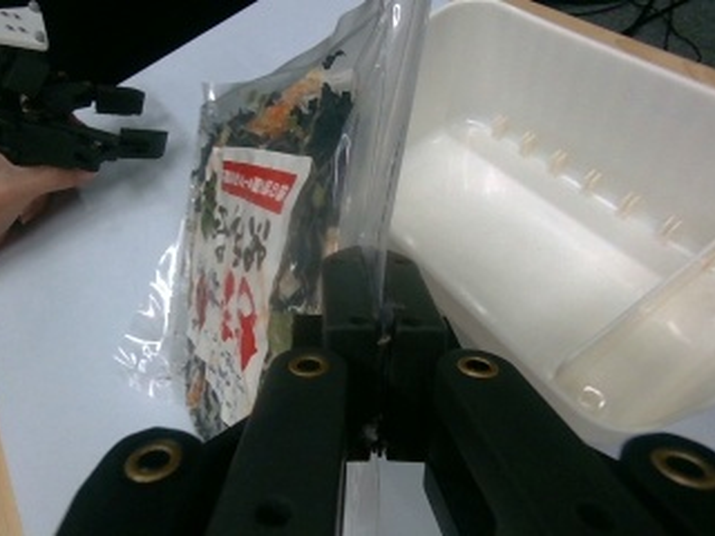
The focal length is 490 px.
Input: Could you figure out which of point [546, 345] and point [144, 119] is farther away?
(a) point [546, 345]
(b) point [144, 119]
Output: b
Input: How far does point [434, 70] lie from the point of view of this shot?
(a) 33.4 centimeters
(b) 62.4 centimeters
Output: a
Input: Who's closer to the camera, point [617, 271] or point [229, 39]?
(a) point [617, 271]
(b) point [229, 39]
Output: a
Input: Distance of point [546, 345] relative to point [499, 324]?
(a) 5.7 centimeters
(b) 2.6 centimeters
Output: b
Input: So how far away from us is point [499, 324] in this picture?
(a) 28.3 centimeters
(b) 62.1 centimeters
Output: a
Input: Straight-line distance, point [617, 271] to point [434, 70]?
(a) 4.0 centimeters
(b) 8.3 centimeters
(c) 17.3 centimeters
Output: c
Input: What's the camera's distance to point [544, 68]?
(a) 29.9 centimeters
(b) 10.2 centimeters
(c) 17.5 centimeters
Output: a
Input: Now find how far point [229, 39] is from point [144, 119].
(a) 20.5 centimeters
(b) 12.9 centimeters
(c) 8.1 centimeters
(d) 32.6 centimeters
Output: b
